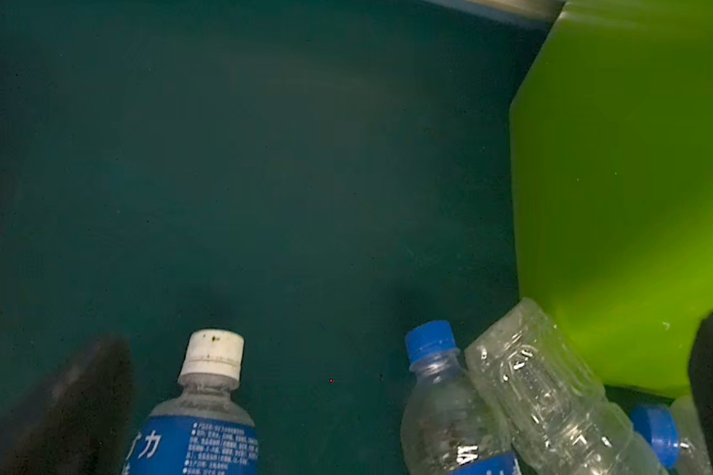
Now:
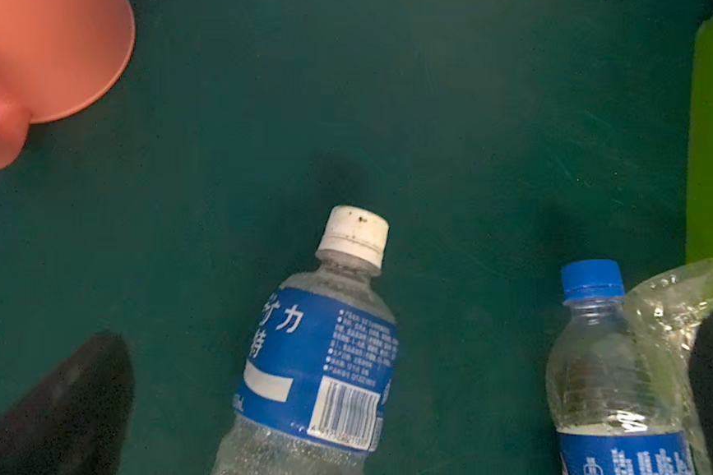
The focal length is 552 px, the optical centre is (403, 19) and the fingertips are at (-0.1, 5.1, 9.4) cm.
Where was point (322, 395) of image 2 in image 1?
out of view
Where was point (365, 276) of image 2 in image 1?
[225, 391]
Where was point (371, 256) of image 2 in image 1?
[227, 370]
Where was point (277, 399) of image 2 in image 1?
out of view
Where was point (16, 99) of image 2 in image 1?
out of view
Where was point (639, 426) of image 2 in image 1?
[472, 456]
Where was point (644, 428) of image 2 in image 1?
[476, 456]
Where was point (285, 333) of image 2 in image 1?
[146, 458]
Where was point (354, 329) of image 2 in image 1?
[208, 438]
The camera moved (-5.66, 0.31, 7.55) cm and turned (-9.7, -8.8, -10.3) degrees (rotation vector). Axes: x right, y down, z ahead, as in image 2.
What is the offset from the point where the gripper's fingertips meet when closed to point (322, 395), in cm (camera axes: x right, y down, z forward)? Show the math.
Match in image 1: out of view, so can't triangulate
Depth by eye ~ 21.6 cm
Right of the camera ~ -3.1 cm
Down from the camera ~ 13.7 cm
Offset = (right, down, depth) - fingertips = (-3.1, 13.7, 21.6) - (-0.1, 5.1, 9.4) = (-3.0, 8.6, 12.2) cm
Between the fingers? no
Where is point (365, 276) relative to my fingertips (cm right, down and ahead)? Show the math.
Match in image 1: (225, 391)
Lens distortion: small
With the camera's turn undone = (225, 391) rotated by (9.7, 8.8, 10.3) degrees = (278, 232)
Parallax in x = 278 - 365 = -87 px
Pixels from centre = 278 - 403 = -125 px
Depth = (focal length * move right - pixels from centre * move ahead) / parallax = (552 * (-5.66) - (-125) * 7.55) / (-87) = (-3124.32 - (-943.75)) / (-87) = -2180.57 / (-87) = 25.1 cm
Right of the camera ~ -1.7 cm
Down from the camera ~ 10.9 cm
Offset = (right, down, depth) - fingertips = (-1.7, 10.9, 25.1) - (-0.1, 5.1, 9.4) = (-1.6, 5.8, 15.7) cm
Between the fingers? no
